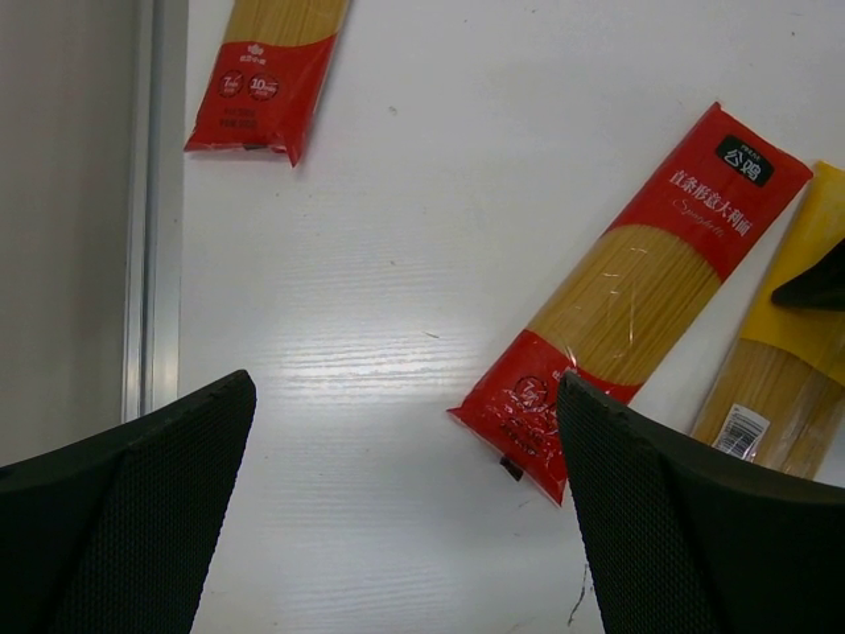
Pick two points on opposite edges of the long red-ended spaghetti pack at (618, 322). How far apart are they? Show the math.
Actual span ≈ 27.6 cm
Edge pixels: (506, 455), (770, 144)
Apparent span = √((770 - 506)² + (455 - 144)²) = 408 px
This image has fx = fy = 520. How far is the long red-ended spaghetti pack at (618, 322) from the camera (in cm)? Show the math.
Distance = focal length × actual span / apparent span = 520 × 27.6 / 408 = 35.2 cm
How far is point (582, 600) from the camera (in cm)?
33.1
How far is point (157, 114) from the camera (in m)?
0.394
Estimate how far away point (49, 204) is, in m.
0.365
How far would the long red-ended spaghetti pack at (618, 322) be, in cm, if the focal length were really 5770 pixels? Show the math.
Distance = focal length × actual span / apparent span = 5770 × 27.6 / 408 = 390.3 cm
